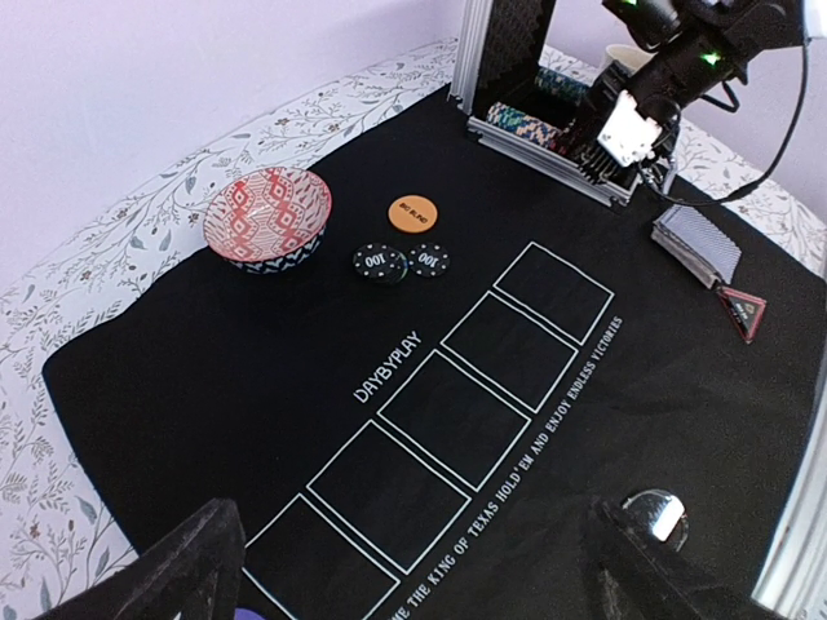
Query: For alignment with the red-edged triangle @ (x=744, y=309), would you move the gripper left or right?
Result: Right
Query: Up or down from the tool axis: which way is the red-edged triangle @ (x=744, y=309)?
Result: Down
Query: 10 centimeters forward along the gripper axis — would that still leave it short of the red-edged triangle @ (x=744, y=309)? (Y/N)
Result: Y
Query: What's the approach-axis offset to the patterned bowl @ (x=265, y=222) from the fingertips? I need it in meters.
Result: Approximately 0.344 meters
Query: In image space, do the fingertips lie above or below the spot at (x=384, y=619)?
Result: Above
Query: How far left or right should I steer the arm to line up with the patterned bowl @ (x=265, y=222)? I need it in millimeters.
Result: 143 millimeters to the left
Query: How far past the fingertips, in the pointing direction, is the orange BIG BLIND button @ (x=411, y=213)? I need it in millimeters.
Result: Approximately 366 millimeters
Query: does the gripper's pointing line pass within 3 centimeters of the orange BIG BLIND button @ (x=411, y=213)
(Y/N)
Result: Y
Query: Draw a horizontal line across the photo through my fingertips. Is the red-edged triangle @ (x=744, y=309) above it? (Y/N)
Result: Y
